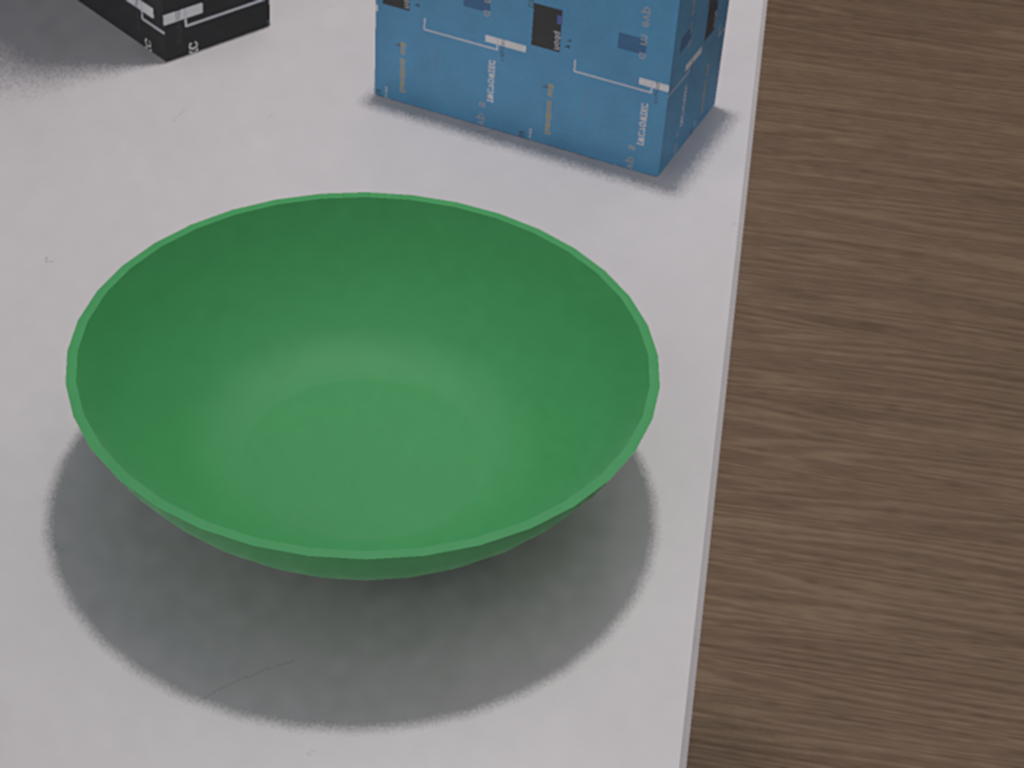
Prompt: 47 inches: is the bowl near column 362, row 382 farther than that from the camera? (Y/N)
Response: N

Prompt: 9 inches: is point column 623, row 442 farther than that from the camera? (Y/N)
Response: Y

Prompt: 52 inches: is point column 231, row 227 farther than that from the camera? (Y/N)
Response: N

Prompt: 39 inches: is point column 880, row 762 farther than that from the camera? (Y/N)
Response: Y

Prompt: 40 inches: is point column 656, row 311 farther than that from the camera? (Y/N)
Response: N

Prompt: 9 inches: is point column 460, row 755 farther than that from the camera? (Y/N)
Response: Y

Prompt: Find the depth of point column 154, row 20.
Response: 30.0 inches

